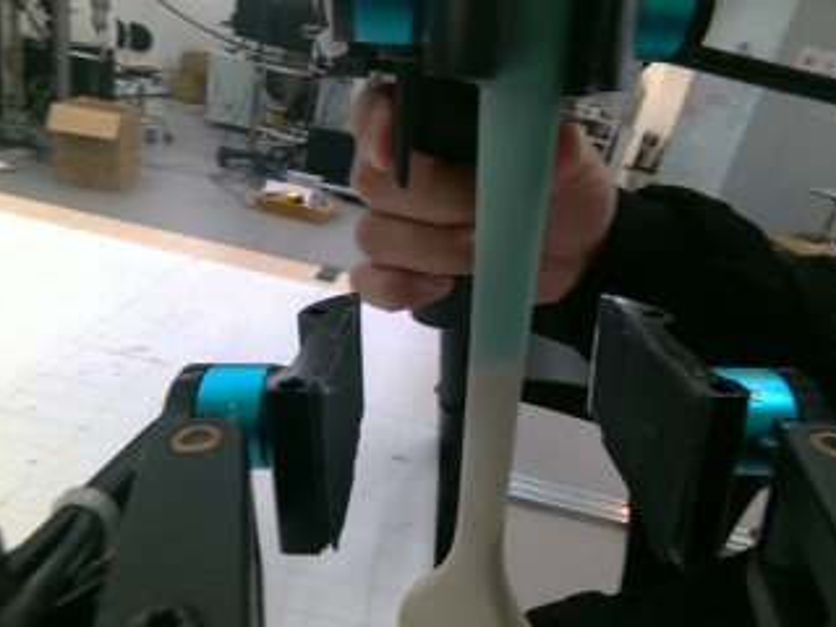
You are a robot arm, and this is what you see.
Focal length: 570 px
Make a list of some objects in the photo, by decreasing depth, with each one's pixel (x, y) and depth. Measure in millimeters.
- brown cardboard box: [189, 87]; 3909 mm
- brown cardboard box: [194, 64]; 3859 mm
- office chair: [131, 37]; 3566 mm
- brown cardboard box: [270, 202]; 2881 mm
- brown cardboard box: [97, 142]; 2611 mm

